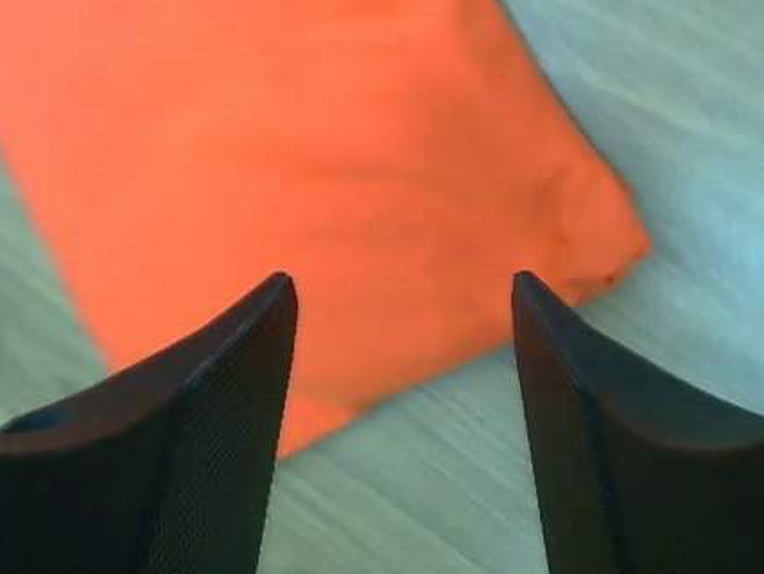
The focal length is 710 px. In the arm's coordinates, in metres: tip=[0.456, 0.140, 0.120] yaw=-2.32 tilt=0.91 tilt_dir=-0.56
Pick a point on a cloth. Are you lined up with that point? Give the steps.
Cloth: at (241, 58)
Spot straight below the gripper: (478, 258)
Error right in the picture ≈ -0.090 m
Error up in the picture ≈ 0.075 m
Picture right, in the arm's axes = (cos(yaw), sin(yaw)) = (cos(-2.32), sin(-2.32)) = (-0.681, -0.732)
Picture up, in the arm's axes = (-sin(yaw), cos(yaw)) = (0.732, -0.681)
Move = error right × picture right + error up × picture up = -0.090 × (-0.681, -0.732) + 0.075 × (0.732, -0.681) = (0.116, 0.015) m
Goal = tip + move = (0.456, 0.140) + (0.116, 0.015) = (0.572, 0.155) m
Distance to move = √(0.116² + 0.015²) = 0.117 m
Lined up (within 0.02 m)? 0.117 ≥ 0.02, so no
